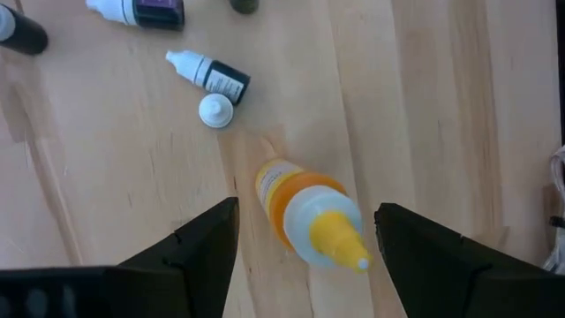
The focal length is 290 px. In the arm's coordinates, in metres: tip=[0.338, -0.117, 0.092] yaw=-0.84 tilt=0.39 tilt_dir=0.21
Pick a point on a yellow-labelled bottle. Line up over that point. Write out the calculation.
Yellow-labelled bottle: at (311, 208)
Where the gripper would land: (311, 211)
Offset right in the picture ≈ -0.002 m
Offset up in the picture ≈ 0.003 m
Picture right, in the arm's axes = (cos(yaw), sin(yaw)) = (cos(-0.84), sin(-0.84)) = (0.667, -0.745)
Picture up, in the arm's axes = (-sin(yaw), cos(yaw)) = (0.745, 0.667)
Move = offset right × picture right + offset up × picture up = -0.002 × (0.667, -0.745) + 0.003 × (0.745, 0.667) = (0.001, 0.003) m
Target = tip + move = (0.338, -0.117) + (0.001, 0.003) = (0.339, -0.114) m
Length of the move = √(0.001² + 0.003²) = 0.003 m
Lined up already (within 0.02 m)? 0.003 < 0.02, so yes
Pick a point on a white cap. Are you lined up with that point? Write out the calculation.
White cap: at (216, 107)
Where the gripper would land: (311, 211)
Offset right in the picture ≈ -0.036 m
Offset up in the picture ≈ 0.047 m
Picture right, in the arm's axes = (cos(yaw), sin(yaw)) = (cos(-0.84), sin(-0.84)) = (0.667, -0.745)
Picture up, in the arm's axes = (-sin(yaw), cos(yaw)) = (0.745, 0.667)
Move = offset right × picture right + offset up × picture up = -0.036 × (0.667, -0.745) + 0.047 × (0.745, 0.667) = (0.011, 0.058) m
Target = tip + move = (0.338, -0.117) + (0.011, 0.058) = (0.349, -0.059) m
Length of the move = √(0.011² + 0.058²) = 0.059 m
Lined up (within 0.02 m)? 0.059 ≥ 0.02, so no
